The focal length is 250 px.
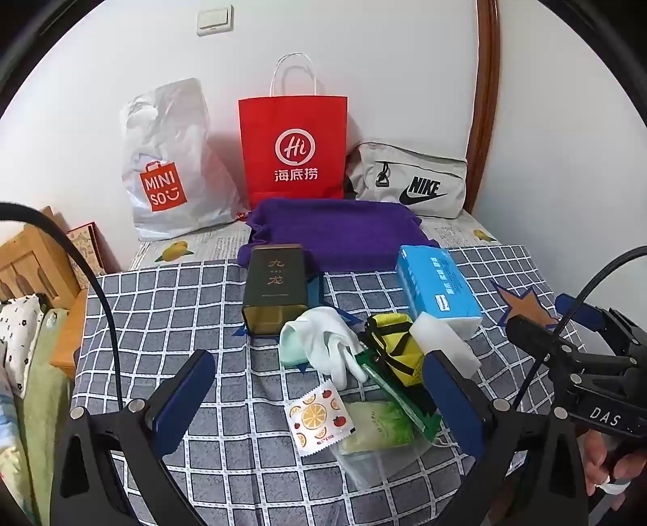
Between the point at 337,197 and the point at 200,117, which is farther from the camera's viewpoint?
the point at 337,197

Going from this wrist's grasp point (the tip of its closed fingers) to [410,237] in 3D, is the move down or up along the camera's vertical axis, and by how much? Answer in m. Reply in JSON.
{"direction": "up", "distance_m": 0.123}

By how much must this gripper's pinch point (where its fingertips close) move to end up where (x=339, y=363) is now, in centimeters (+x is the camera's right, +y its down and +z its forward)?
(2.2, 5.2, 12.2)

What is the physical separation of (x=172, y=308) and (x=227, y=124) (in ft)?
1.523

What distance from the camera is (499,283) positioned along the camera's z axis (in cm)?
40.7

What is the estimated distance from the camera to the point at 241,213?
546 millimetres

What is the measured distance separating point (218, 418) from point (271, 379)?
78 millimetres

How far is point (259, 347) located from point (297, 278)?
0.100 meters

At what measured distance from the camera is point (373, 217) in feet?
1.787

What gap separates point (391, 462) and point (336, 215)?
486 millimetres

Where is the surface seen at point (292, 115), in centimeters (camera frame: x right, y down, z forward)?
(-5.5, -33.8, 42.3)

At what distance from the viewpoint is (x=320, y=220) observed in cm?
53.3

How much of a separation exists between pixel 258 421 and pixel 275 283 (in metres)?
0.162

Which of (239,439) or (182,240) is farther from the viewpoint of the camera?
(182,240)

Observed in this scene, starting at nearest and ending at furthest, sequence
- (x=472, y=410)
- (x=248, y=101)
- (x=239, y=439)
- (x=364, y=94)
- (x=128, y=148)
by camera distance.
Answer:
1. (x=472, y=410)
2. (x=239, y=439)
3. (x=128, y=148)
4. (x=248, y=101)
5. (x=364, y=94)

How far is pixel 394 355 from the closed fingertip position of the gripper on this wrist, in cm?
15.6

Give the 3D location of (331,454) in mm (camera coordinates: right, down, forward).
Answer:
(13, 175, 207)

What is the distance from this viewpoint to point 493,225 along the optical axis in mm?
680

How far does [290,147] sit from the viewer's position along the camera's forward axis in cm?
47.1

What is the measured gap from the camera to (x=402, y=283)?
38.5 centimetres

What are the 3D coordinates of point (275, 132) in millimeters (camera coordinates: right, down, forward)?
(-91, -307, 443)

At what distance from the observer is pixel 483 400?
0.063 meters

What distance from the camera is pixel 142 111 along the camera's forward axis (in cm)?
26.6

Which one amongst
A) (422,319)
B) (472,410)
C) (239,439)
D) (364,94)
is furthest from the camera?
(364,94)

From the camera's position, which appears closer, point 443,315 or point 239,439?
point 239,439

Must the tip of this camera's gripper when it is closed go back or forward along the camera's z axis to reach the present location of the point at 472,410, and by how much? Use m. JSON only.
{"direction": "back", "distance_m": 0.069}

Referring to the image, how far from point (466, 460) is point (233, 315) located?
13.90 inches
